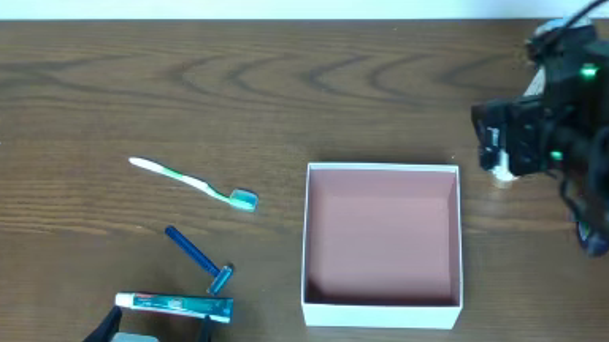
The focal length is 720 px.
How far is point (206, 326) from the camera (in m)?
0.74
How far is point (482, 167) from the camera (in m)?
0.70
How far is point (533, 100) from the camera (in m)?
0.66
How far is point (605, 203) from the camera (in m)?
0.53
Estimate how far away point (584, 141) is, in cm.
60.2
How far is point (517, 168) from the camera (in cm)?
68.0
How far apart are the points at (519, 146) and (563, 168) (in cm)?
5.0
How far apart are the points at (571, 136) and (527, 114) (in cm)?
5.3
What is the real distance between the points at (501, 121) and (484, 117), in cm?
1.8
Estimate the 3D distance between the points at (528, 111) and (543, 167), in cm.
6.0
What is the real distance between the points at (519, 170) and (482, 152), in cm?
3.9
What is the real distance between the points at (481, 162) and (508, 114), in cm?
5.5
